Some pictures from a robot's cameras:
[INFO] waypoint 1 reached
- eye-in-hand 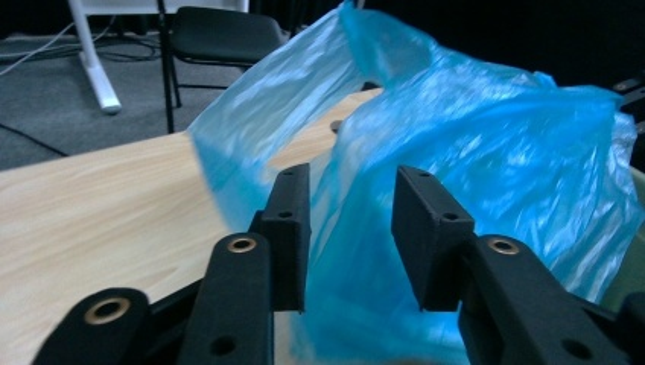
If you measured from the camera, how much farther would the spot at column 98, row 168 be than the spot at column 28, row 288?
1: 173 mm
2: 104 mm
2
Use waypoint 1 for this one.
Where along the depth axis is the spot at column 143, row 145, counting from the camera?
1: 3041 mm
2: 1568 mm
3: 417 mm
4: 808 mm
3
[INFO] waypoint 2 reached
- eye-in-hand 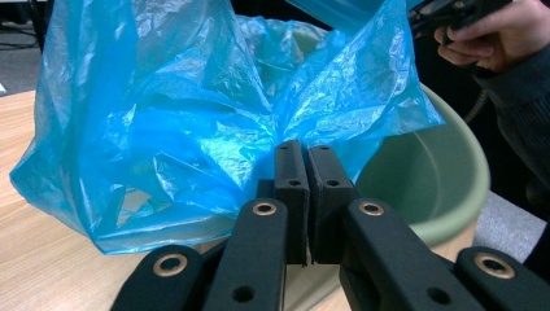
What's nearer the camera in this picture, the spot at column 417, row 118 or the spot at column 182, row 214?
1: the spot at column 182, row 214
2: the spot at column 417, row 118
1
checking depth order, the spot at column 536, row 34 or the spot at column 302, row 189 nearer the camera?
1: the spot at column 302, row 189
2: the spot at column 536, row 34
1
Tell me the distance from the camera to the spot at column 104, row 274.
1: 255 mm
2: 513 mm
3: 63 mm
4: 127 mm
1
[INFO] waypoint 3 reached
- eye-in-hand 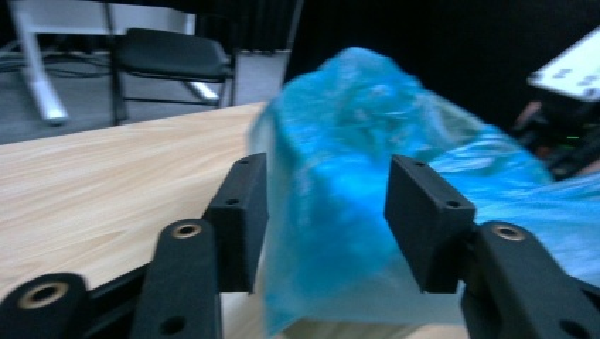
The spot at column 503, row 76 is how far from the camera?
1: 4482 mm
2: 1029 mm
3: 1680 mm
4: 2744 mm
2
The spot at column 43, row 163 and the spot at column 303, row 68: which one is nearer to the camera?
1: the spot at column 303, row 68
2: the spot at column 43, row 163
2
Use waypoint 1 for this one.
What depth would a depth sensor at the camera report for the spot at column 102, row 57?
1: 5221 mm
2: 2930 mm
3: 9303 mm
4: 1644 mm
4
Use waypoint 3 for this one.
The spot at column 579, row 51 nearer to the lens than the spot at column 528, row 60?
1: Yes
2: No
1
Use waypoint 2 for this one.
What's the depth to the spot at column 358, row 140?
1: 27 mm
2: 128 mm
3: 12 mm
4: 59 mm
2
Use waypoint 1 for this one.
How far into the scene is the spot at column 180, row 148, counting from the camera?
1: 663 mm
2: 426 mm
2
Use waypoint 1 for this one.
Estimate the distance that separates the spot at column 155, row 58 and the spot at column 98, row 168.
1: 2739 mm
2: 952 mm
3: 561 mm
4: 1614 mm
4
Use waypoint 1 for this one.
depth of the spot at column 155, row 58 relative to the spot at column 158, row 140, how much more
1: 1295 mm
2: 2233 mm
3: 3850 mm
1
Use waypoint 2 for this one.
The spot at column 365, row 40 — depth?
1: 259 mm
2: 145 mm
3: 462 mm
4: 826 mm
2
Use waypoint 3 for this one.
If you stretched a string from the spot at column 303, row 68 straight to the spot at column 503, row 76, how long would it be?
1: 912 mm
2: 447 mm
1
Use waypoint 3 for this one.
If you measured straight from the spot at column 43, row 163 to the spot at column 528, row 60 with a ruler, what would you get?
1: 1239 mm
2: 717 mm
1
